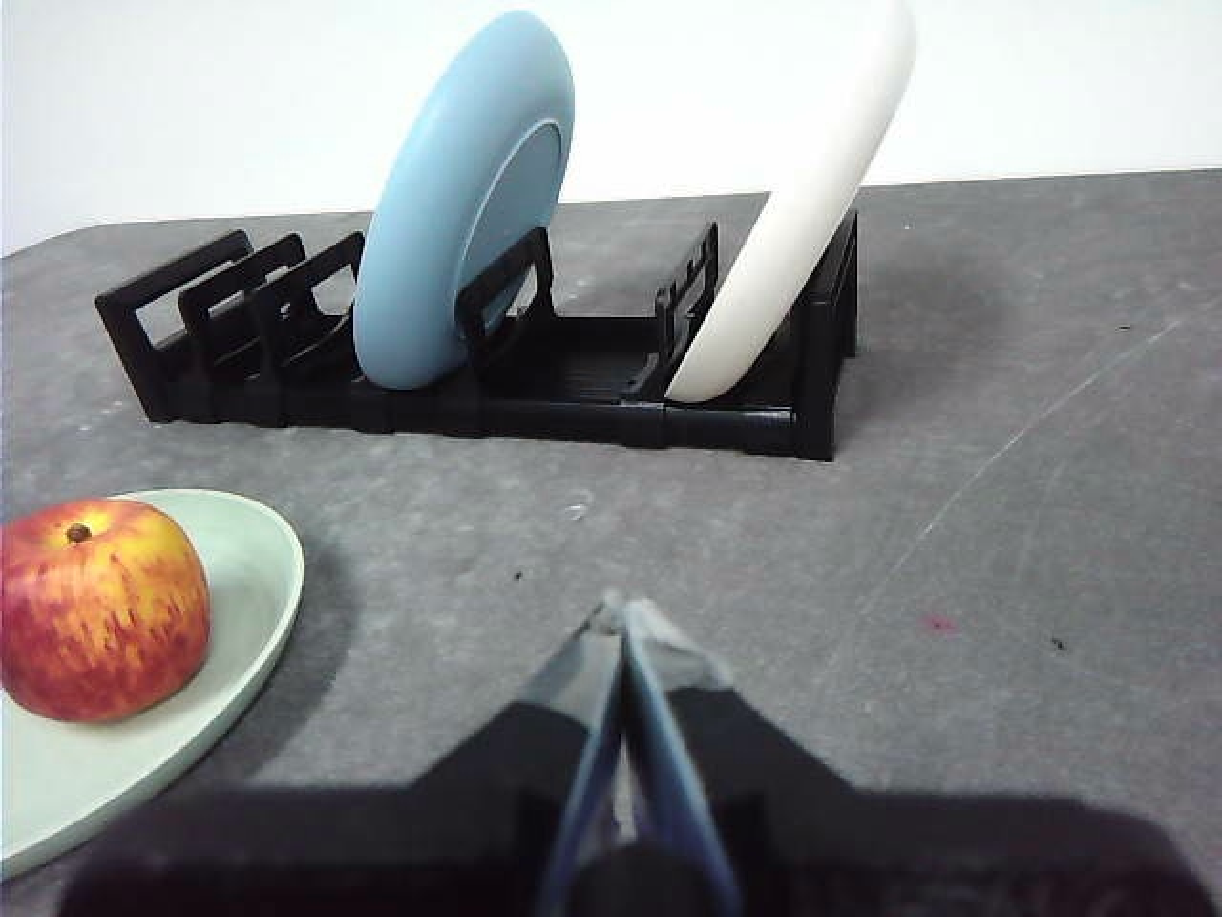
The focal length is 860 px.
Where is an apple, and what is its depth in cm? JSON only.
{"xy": [104, 606], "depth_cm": 27.3}
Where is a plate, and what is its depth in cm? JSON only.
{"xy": [73, 774], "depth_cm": 28.7}
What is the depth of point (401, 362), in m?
0.412
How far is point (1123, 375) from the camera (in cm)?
41.3
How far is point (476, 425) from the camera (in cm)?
44.2
